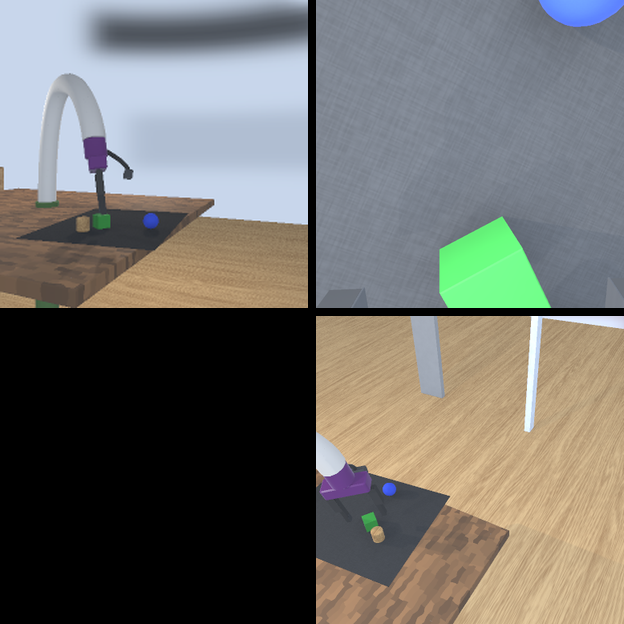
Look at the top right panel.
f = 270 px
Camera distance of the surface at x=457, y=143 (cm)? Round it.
13 cm.
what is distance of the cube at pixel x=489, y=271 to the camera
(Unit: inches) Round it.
4 in or so.
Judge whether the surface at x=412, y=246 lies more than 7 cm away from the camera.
Yes
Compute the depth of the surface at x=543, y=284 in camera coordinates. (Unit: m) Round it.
Looks like 0.15 m.
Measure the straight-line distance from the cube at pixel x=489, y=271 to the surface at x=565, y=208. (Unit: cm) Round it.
Approximately 6 cm.
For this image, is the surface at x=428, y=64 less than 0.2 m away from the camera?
Yes
